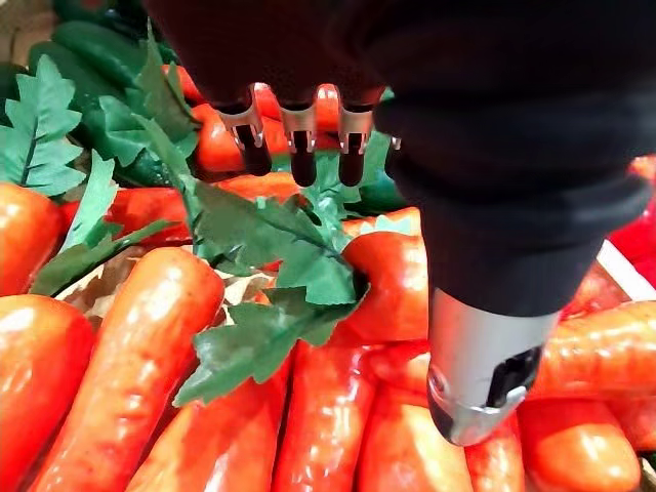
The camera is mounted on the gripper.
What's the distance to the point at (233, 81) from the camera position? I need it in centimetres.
7.4 centimetres, roughly.
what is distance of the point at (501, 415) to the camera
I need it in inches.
It's roughly 2.8 inches from the lens.
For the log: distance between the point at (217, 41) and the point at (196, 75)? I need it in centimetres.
1.4 centimetres or so.
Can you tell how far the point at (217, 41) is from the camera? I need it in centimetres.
Its depth is about 6.2 centimetres.
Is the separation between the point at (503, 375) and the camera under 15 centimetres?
yes
